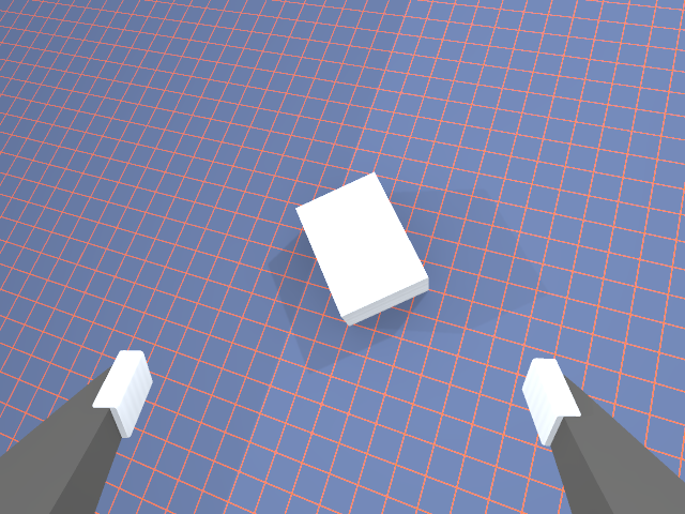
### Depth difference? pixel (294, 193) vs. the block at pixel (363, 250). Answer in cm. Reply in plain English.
Estimated 3 cm.

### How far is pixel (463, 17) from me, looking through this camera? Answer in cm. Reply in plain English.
Depth: 23 cm.

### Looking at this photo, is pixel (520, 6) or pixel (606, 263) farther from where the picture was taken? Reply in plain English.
Pixel (520, 6), it's more distant.

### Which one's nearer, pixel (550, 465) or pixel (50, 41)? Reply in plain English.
Pixel (550, 465) is nearer the lens.

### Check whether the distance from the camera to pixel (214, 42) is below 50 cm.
Yes.

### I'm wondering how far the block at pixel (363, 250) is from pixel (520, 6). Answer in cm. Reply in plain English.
About 14 cm, straight-line.

